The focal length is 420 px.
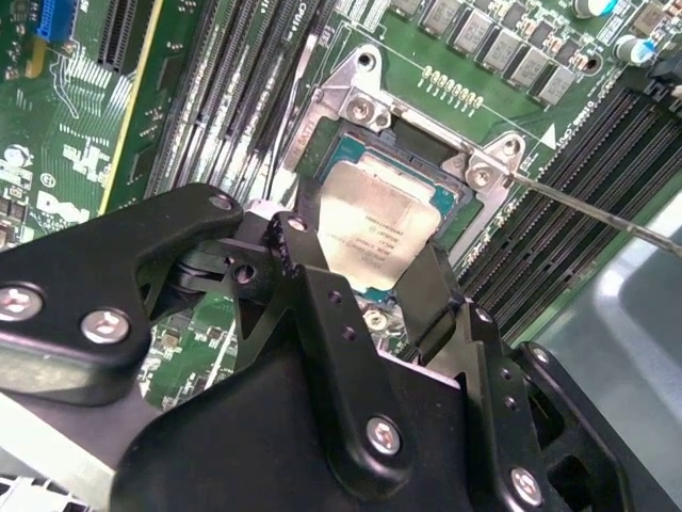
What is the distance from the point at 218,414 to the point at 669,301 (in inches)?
6.12

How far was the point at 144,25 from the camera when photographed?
0.13 m

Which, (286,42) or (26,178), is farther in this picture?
(26,178)

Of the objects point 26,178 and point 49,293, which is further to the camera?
point 26,178

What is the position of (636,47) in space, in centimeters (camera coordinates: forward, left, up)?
(12.1, -8.6, 6.0)

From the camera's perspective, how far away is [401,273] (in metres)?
0.16

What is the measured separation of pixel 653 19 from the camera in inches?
4.86

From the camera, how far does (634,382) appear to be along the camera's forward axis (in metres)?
0.14

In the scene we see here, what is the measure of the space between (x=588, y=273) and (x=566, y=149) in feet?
0.17

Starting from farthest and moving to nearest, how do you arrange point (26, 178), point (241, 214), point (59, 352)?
point (26, 178)
point (241, 214)
point (59, 352)

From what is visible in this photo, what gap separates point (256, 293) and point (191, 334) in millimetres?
96

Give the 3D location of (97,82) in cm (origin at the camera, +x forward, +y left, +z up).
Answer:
(13.6, 7.9, 5.5)

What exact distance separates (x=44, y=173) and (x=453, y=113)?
14.7 centimetres

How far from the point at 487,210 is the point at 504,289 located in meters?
0.04

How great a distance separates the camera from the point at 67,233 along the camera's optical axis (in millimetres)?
73

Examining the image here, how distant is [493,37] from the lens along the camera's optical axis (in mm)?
123

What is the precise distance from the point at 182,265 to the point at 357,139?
0.07 meters

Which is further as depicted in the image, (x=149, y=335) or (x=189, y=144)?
(x=189, y=144)

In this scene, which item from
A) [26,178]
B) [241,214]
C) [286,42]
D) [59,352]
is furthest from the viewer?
[26,178]

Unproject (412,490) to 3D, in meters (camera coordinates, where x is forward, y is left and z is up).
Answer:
(0.063, -0.011, -0.036)

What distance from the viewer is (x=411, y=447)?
0.205ft

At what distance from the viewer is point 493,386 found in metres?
0.09

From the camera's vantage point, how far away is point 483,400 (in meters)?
0.08
